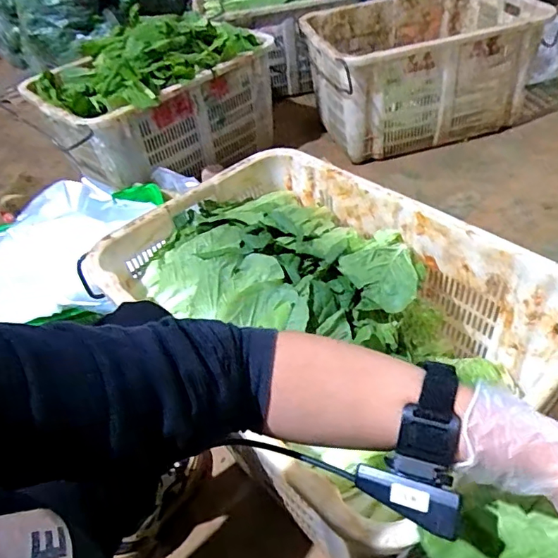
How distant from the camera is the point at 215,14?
190.9 centimetres

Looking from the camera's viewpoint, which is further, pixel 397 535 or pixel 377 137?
pixel 377 137

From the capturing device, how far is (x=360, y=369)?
32.5 cm

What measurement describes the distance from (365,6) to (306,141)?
1.723 ft

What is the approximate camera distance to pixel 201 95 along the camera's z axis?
1426 millimetres

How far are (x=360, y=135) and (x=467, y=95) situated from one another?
0.357 metres

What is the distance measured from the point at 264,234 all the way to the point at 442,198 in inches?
30.96

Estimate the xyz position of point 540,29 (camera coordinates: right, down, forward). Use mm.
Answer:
(770, -737, 1459)

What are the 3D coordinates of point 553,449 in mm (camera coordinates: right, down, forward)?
(160, 99, 290)

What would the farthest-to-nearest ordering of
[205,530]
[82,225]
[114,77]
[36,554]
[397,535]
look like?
[114,77] > [82,225] > [205,530] > [397,535] > [36,554]

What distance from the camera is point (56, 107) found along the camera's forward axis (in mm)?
1344

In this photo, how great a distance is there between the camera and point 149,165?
1353 mm

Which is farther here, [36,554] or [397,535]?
[397,535]

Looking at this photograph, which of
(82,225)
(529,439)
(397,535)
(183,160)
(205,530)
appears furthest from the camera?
(183,160)

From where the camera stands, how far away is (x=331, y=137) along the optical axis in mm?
1754

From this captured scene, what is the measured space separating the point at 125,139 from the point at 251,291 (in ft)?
2.451

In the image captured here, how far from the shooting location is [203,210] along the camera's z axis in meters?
0.972

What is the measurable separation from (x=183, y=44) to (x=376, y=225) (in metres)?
0.901

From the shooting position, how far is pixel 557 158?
1544mm

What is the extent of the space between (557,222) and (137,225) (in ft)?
3.519

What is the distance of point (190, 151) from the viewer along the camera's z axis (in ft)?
4.928

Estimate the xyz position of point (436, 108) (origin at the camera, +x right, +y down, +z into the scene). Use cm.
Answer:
(48.7, -52.6, 153.0)
